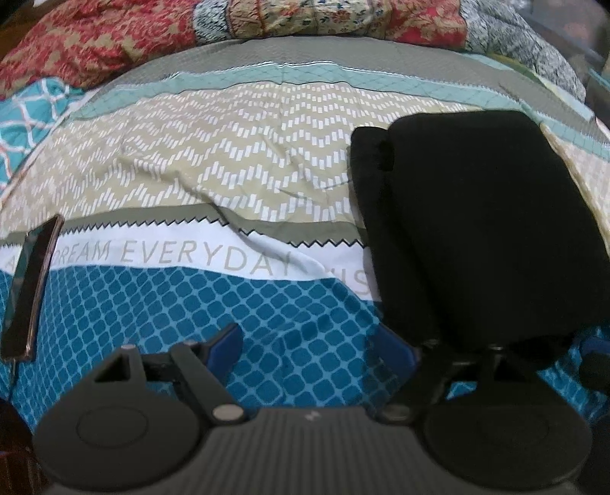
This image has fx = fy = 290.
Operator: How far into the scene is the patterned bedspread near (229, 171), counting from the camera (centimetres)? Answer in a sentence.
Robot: The patterned bedspread near (229, 171) sits 23.0 centimeters from the camera.
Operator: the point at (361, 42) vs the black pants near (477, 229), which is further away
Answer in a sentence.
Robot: Ranking the point at (361, 42) and the black pants near (477, 229) by depth, the farther comes out as the point at (361, 42).
